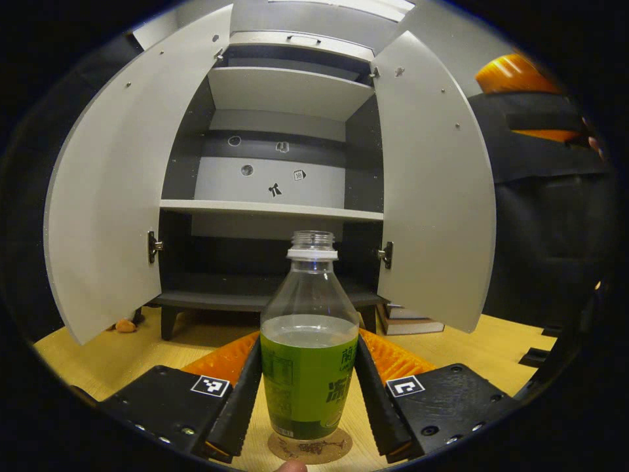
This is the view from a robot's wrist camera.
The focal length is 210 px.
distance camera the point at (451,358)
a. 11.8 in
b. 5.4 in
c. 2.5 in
a
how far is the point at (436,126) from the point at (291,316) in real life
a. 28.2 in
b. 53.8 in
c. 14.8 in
c
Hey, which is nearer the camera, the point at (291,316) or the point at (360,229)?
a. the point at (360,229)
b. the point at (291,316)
b
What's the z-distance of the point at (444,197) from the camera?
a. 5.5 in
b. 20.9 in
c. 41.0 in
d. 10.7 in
d
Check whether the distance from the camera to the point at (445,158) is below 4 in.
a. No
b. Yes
a
